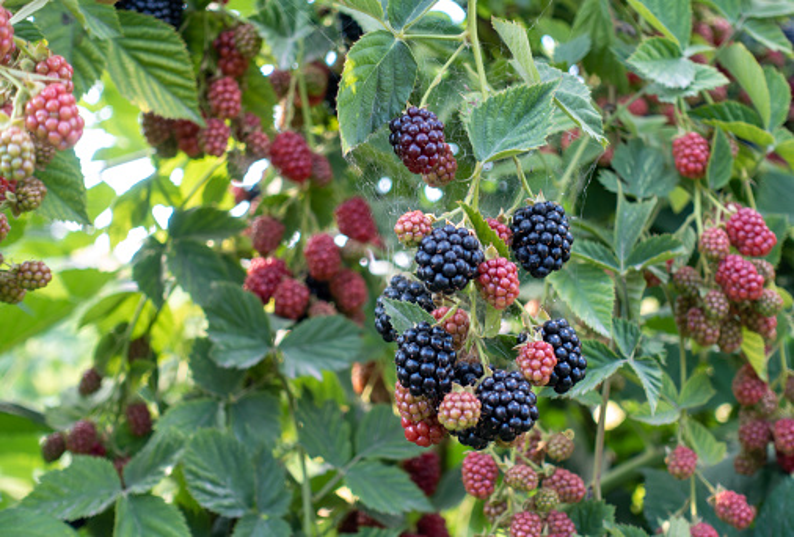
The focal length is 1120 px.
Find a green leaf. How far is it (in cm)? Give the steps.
Pixel: (374, 85)
Edge pixels: (346, 153), (393, 36)
Span in the image = √((393 − 346)² + (153 − 36)²) = 126 px
True span ≈ 4.4 cm
Distance = focal length × true span ÷ span in the image = 1120 × 4.4 ÷ 126 = 39.1 cm
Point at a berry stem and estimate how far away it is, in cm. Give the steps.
Pixel: (440, 76)
Edge pixels: (419, 107), (463, 43)
Span in the image = √((463 − 419)² + (107 − 43)²) = 78 px
True span ≈ 2.6 cm
Distance = focal length × true span ÷ span in the image = 1120 × 2.6 ÷ 78 = 37.3 cm
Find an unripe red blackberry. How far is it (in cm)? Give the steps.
Pixel: (54, 116)
Edge pixels: (40, 91), (71, 146)
Span in the image = √((71 − 40)² + (146 − 91)²) = 63 px
True span ≈ 1.8 cm
Distance = focal length × true span ÷ span in the image = 1120 × 1.8 ÷ 63 = 32.0 cm
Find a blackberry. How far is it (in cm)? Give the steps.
Pixel: (542, 237)
Edge pixels: (540, 201), (542, 277)
Span in the image = √((542 − 540)² + (277 − 201)²) = 76 px
True span ≈ 2.5 cm
Distance = focal length × true span ÷ span in the image = 1120 × 2.5 ÷ 76 = 36.8 cm
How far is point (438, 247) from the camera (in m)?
0.345
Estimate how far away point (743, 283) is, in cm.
45.0
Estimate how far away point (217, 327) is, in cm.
50.1
